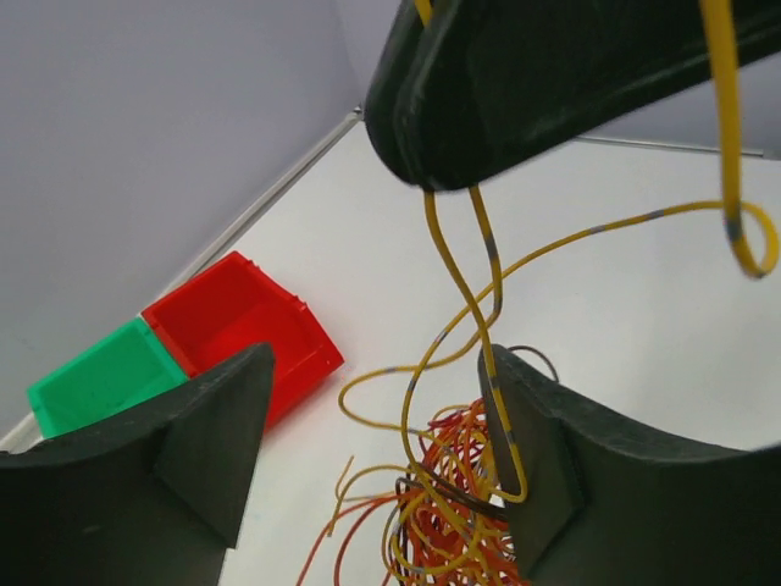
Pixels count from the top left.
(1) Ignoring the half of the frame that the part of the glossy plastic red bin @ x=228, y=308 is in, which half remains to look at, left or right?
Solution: right
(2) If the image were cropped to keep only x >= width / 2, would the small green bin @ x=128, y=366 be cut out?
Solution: yes
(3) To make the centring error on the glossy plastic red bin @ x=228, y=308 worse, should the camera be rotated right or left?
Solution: right
